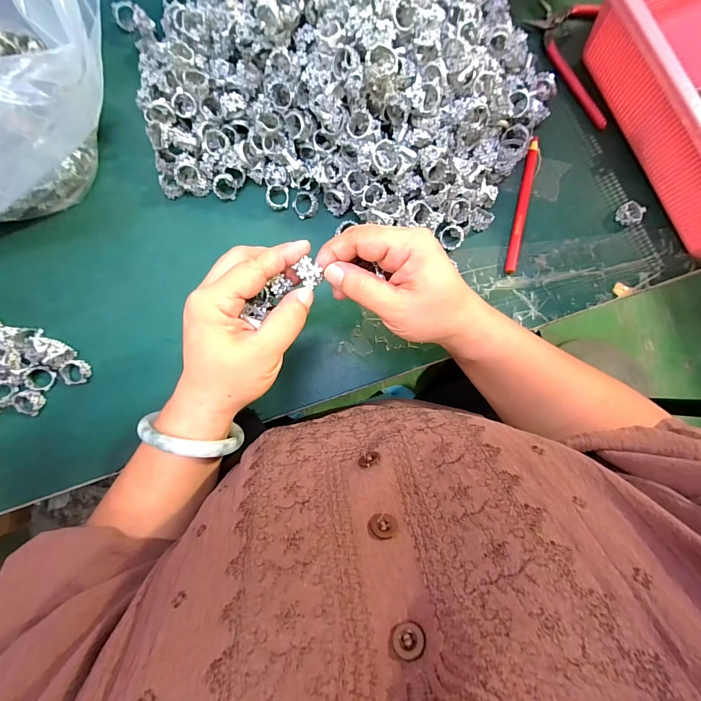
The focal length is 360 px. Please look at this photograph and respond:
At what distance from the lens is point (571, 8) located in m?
0.366

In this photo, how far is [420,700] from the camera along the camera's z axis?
0.128m

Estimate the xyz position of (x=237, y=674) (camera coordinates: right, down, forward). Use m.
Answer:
(-0.042, 0.120, 0.134)

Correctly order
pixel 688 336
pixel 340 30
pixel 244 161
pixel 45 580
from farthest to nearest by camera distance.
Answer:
pixel 688 336 → pixel 244 161 → pixel 340 30 → pixel 45 580

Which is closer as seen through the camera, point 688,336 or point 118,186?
point 118,186

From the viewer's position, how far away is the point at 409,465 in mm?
200

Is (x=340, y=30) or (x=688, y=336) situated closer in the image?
(x=340, y=30)

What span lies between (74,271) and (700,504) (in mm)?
479

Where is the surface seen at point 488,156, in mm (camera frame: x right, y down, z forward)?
(124, -175, 325)

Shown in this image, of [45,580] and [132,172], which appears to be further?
[132,172]

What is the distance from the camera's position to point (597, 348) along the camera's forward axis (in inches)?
43.00

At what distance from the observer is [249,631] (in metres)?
0.143

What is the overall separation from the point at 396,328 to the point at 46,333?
0.321m

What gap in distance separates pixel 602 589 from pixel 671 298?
4.270 feet

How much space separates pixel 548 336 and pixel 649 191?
828 millimetres

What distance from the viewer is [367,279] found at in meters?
0.227

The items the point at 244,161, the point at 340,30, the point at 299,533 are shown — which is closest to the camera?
the point at 299,533

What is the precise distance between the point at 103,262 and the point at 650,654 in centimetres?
44.1

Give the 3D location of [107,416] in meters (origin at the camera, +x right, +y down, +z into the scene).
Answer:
(-0.216, 0.059, 0.318)

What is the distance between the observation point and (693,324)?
110.7 centimetres

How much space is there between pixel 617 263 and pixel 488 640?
0.365 metres

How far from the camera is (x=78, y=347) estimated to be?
32.8 centimetres

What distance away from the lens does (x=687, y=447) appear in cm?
21.7
